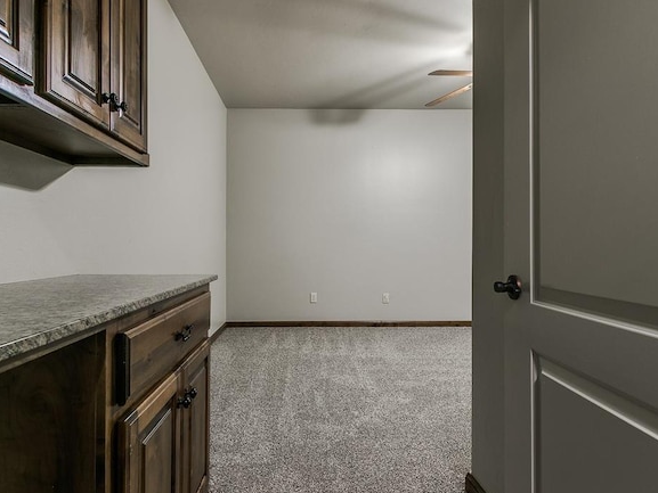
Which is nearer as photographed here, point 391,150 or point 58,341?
point 58,341

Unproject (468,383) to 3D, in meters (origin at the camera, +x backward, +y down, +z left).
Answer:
(-2.97, 0.97, -0.99)

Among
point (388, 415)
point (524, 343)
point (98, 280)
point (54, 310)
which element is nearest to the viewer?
point (54, 310)

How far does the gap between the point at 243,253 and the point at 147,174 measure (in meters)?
2.58

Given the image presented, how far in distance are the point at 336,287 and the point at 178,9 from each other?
328 cm

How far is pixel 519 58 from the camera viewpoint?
41.7 inches

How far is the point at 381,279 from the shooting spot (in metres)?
5.05

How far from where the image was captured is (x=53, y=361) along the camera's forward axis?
76 centimetres

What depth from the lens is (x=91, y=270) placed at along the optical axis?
178 cm

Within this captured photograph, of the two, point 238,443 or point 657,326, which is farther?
point 238,443

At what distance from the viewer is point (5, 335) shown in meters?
0.59

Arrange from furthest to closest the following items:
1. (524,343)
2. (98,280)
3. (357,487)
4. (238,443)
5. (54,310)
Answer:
(238,443), (357,487), (98,280), (524,343), (54,310)

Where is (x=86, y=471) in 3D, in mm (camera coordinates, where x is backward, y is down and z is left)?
(-776, 419, 452)

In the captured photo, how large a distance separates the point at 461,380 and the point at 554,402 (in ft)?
7.33

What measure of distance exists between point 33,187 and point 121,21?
2.08ft

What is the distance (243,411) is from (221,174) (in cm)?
292

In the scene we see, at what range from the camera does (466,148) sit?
507cm

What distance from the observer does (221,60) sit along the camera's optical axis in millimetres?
3600

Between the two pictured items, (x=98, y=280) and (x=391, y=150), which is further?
(x=391, y=150)

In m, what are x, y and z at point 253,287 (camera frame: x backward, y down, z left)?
(-4.97, 0.49, 0.91)

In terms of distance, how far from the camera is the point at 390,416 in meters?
2.39

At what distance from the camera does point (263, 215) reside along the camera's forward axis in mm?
4963

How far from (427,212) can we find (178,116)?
3.15 meters
